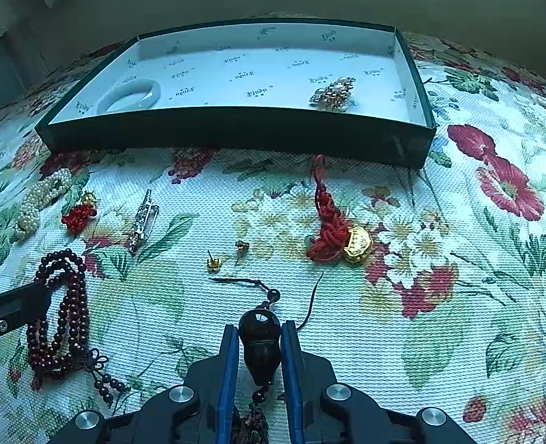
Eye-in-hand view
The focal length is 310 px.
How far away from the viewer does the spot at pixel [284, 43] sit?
326 millimeters.
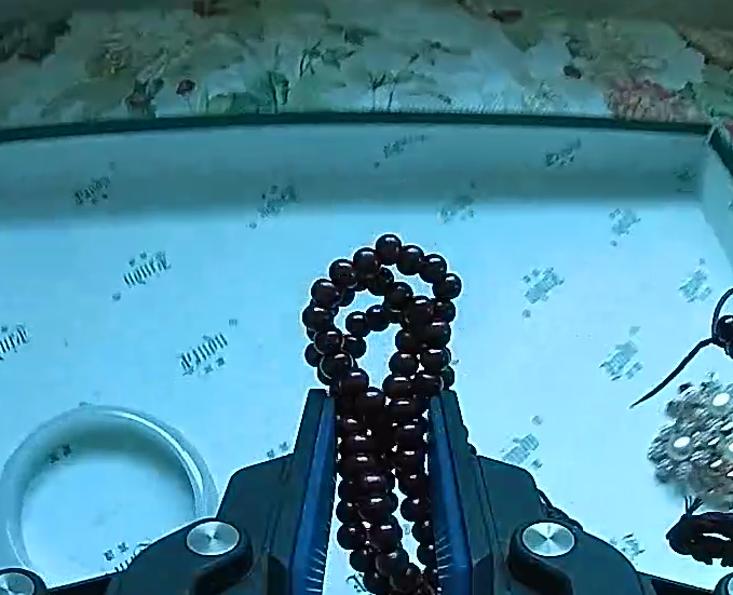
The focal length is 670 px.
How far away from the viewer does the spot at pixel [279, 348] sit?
223 millimeters.
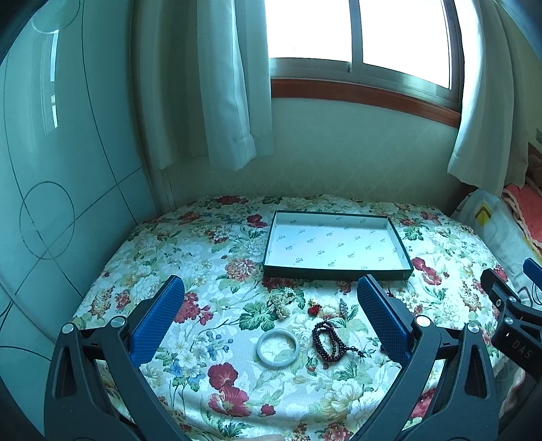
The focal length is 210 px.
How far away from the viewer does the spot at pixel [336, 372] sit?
245 millimeters.
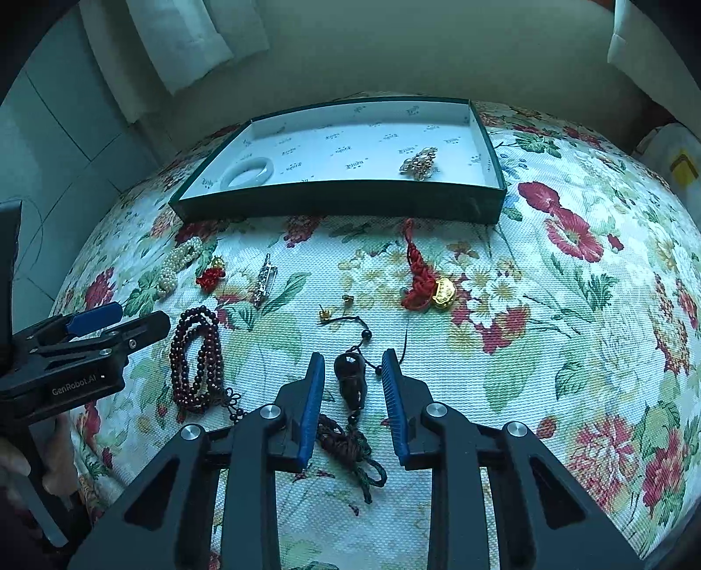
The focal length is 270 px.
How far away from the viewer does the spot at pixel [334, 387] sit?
143 millimeters.
